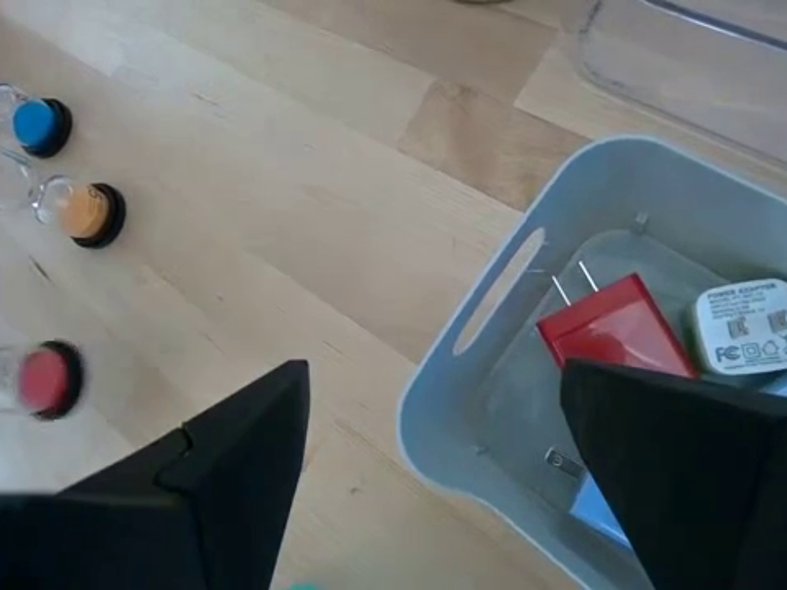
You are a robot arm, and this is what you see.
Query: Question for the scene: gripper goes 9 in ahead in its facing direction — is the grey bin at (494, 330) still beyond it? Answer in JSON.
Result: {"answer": false}
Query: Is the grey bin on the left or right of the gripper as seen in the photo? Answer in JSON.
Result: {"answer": "right"}
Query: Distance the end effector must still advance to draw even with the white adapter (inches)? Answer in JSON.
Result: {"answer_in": 3.0}
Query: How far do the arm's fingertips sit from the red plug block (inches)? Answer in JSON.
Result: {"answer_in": 5.1}
